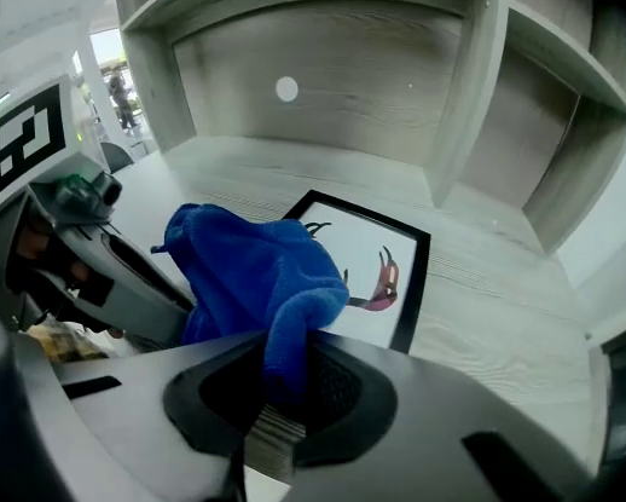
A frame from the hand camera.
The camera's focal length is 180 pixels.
Operator: Looking at this photo, what's the depth of point (x=133, y=202)?
Robot: Around 9.0in
Operator: Give the depth of point (x=367, y=123) relative to the camera.
Robot: Around 11.6in
Operator: Quick one: depth of point (x=274, y=329)?
Robot: Around 3.6in
Operator: Looking at this photo, what's the depth of point (x=386, y=75)?
Robot: Around 8.7in
Operator: From this vantage point, how far off is point (x=365, y=211)?
Robot: Around 8.6in
Operator: What is the true 3D distance from point (x=307, y=107) to point (x=133, y=202)?
Robot: Around 15.2in
Operator: Checking: how far is point (x=248, y=186) from my camera right now?
Robot: Around 10.0in
Operator: What's the camera's distance to point (x=307, y=107)?
Robot: Around 12.0in
